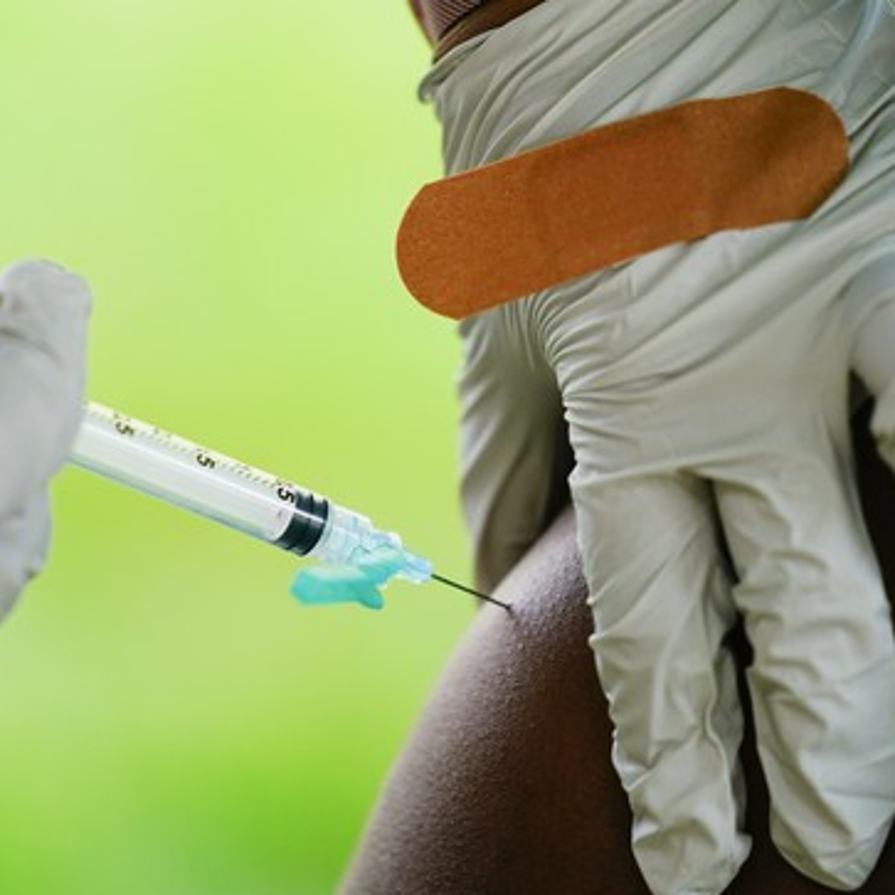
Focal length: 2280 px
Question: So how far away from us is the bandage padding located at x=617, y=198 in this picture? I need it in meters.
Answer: Estimated at 0.364m.

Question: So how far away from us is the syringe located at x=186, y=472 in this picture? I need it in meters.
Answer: Estimated at 0.384m.

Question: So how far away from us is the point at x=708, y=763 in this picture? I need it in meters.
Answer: Estimated at 0.346m.

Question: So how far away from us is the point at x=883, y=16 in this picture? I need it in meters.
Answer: Estimated at 0.367m.

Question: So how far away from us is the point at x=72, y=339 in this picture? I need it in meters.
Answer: Estimated at 0.321m.

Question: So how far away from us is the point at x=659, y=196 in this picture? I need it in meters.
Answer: Estimated at 0.361m.

